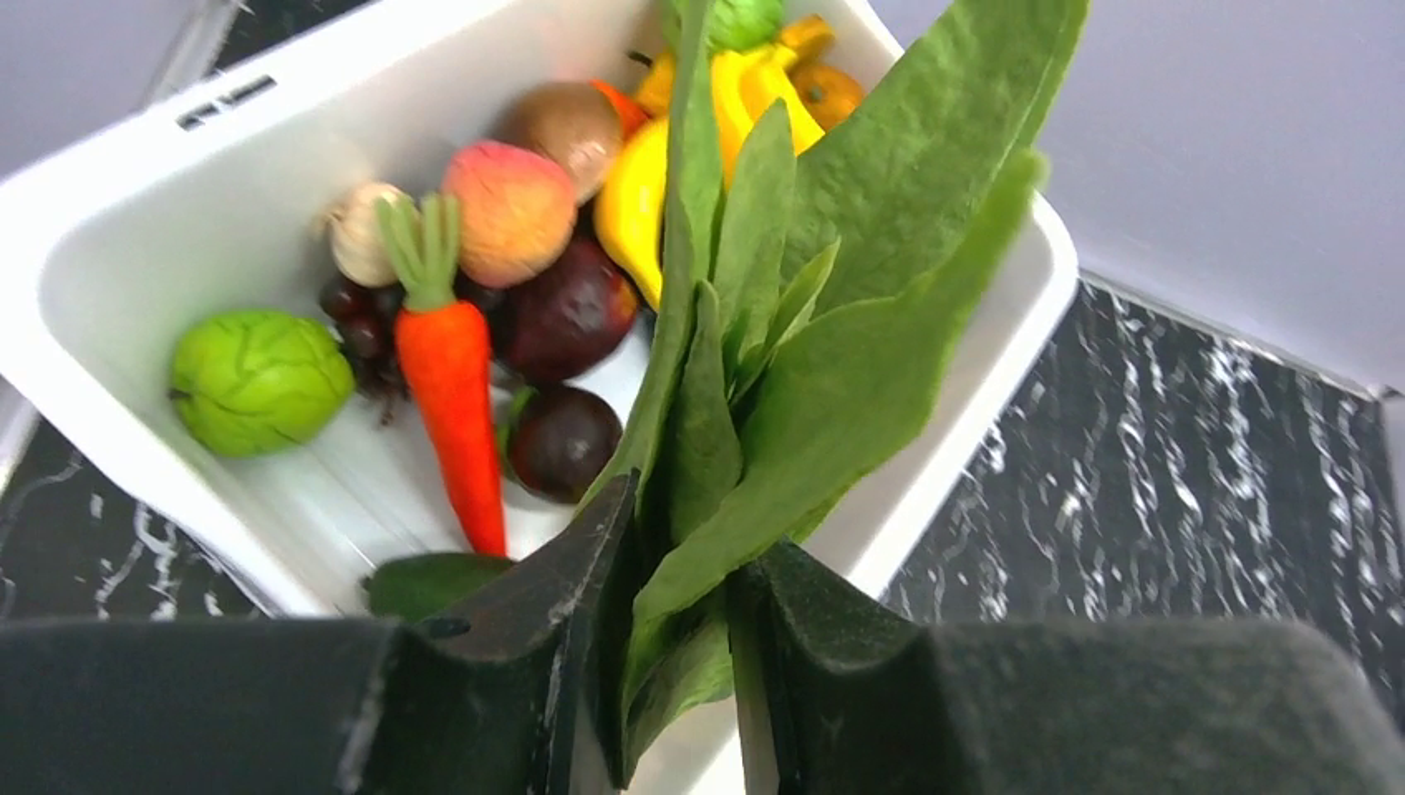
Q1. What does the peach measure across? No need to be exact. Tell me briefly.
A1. The estimated width of the peach is 55 millimeters.

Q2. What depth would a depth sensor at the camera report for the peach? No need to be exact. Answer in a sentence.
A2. As far as I can tell, the peach is 317 millimeters from the camera.

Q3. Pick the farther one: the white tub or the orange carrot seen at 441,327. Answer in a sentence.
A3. Comparing how far the white tub and the orange carrot seen at 441,327 are from the camera, the farther is the orange carrot.

